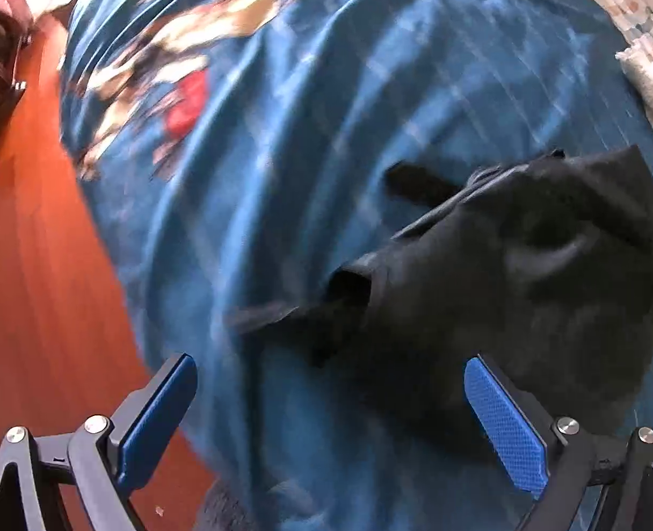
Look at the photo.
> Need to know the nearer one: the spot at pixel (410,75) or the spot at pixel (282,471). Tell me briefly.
Looks like the spot at pixel (282,471).
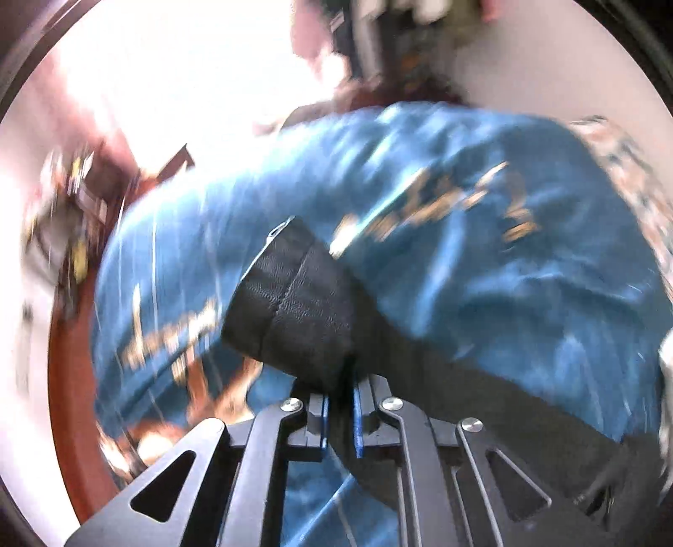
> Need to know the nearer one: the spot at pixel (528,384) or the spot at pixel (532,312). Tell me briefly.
Looks like the spot at pixel (528,384).
